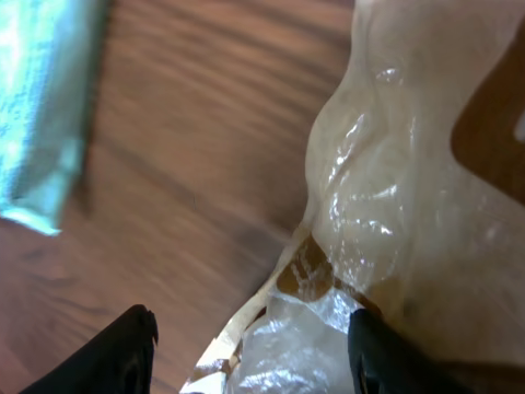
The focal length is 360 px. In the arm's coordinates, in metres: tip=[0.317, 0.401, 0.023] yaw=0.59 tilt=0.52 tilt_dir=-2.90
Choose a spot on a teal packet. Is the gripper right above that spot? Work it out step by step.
Teal packet: at (12, 149)
Spot straight below the gripper: (293, 288)
Gap right in the picture: about -0.116 m
Gap up in the picture: about 0.039 m
Picture right, in the arm's axes = (cos(yaw), sin(yaw)) = (cos(0.59), sin(0.59)) = (0.831, 0.556)
Picture up, in the arm's axes = (-sin(yaw), cos(yaw)) = (-0.556, 0.831)
Move = gap right * picture right + gap up * picture up = -0.116 * (0.831, 0.556) + 0.039 * (-0.556, 0.831) = (-0.118, -0.032) m
Target = tip + move = (0.317, 0.401) + (-0.118, -0.032) = (0.199, 0.369) m
Length of the move = sqrt((-0.118)^2 + (-0.032)^2) = 0.122 m
Lined up (within 0.02 m)? 0.122 >= 0.02, so no
